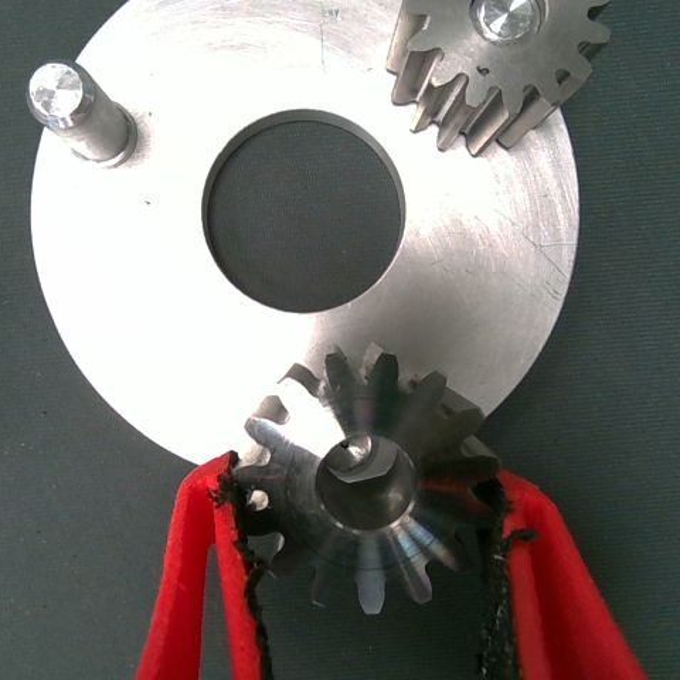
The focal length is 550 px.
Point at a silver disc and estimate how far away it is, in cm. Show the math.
Location: (180, 353)
Edges: (33, 231), (577, 231)
Size in the image = 577 − 33 = 544 px
True size ≈ 13.7 cm
Depth = focal length × true size ÷ size in the image = 550 × 13.7 ÷ 544 = 13.9 cm
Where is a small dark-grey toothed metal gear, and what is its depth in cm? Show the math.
Location: (411, 509)
Edges: (342, 575), (397, 370)
Size in the image = √((397 − 342)² + (575 − 370)²) = 212 px
True size ≈ 3.3 cm
Depth = focal length × true size ÷ size in the image = 550 × 3.3 ÷ 212 = 8.6 cm
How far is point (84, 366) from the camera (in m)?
0.139
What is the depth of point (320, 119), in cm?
14.1
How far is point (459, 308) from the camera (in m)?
0.138
